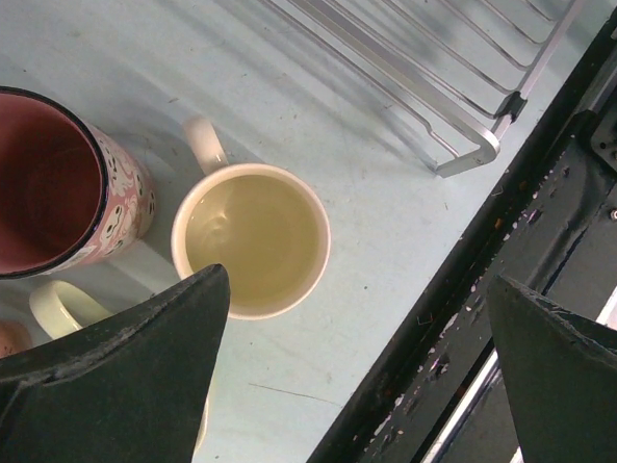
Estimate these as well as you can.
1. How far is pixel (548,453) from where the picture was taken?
Its depth is about 0.095 metres.
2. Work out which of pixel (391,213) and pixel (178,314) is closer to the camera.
The closer one is pixel (178,314).
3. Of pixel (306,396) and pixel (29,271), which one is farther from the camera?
Pixel (306,396), I'd say.
